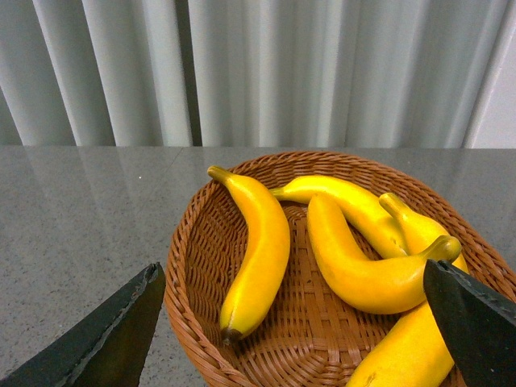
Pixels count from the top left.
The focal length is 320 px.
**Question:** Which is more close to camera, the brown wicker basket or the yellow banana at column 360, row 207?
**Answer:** The brown wicker basket, I think.

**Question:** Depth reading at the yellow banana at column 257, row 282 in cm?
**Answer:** Somewhere near 23.9 centimeters.

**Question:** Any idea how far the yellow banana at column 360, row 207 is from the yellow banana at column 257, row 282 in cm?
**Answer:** Somewhere around 15.9 centimeters.

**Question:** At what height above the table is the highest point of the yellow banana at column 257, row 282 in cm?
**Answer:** It reaches 7.5 centimeters.

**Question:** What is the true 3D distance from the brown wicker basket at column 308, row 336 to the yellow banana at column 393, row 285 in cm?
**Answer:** The distance is about 7.8 centimeters.

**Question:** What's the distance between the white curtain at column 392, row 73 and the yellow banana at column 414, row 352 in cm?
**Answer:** 51.7 centimeters

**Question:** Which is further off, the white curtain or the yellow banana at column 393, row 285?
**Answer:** Probably the white curtain.

